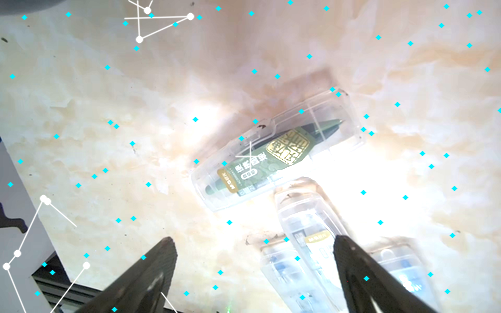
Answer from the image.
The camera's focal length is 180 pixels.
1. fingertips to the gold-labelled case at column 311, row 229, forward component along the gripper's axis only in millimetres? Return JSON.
{"answer_mm": 50}
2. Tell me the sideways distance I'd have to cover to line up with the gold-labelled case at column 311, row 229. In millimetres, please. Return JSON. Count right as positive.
{"right_mm": 55}
